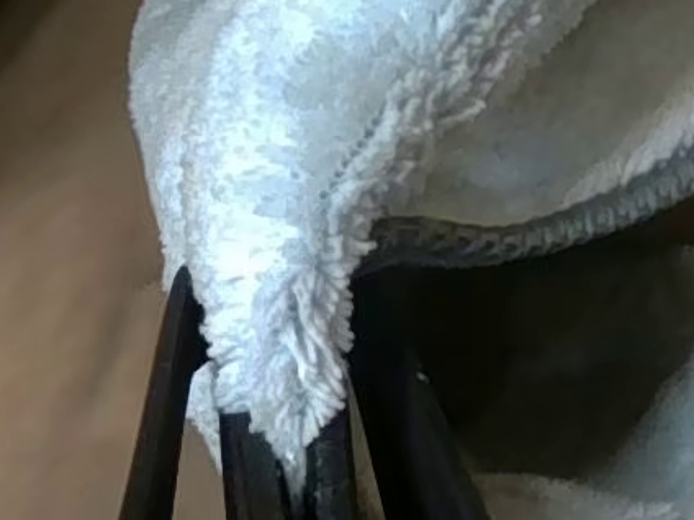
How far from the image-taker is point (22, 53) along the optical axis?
0.31m

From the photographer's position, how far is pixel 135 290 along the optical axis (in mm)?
302

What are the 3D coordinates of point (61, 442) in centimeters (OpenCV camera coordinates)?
(-9.4, 6.0, 33.5)

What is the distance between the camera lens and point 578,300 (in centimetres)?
19.3

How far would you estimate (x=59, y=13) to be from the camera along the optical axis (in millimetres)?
296

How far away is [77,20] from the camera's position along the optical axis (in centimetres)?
29.3

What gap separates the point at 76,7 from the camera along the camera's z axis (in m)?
0.29

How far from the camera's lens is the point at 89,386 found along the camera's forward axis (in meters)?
0.32

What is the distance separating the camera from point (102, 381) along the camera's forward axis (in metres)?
0.32

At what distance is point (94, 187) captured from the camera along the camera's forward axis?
0.992 ft
